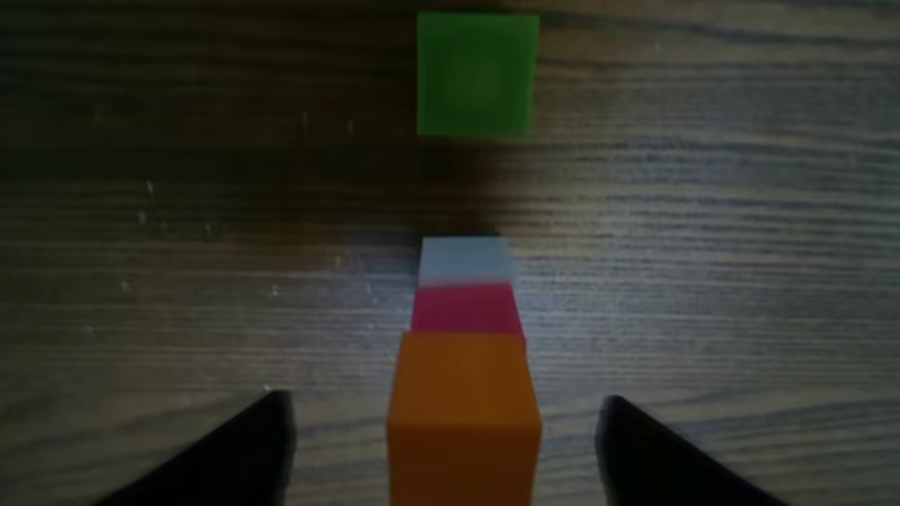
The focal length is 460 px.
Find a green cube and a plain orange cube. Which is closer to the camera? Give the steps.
Green cube: pixel (476, 47), depth ≈ 9.7 cm
Plain orange cube: pixel (464, 416), depth ≈ 7.4 cm
Depths: 7.4 < 9.7
Closer to the camera: plain orange cube
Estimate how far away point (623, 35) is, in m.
0.120
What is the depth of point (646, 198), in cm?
13.8
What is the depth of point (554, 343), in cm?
16.0
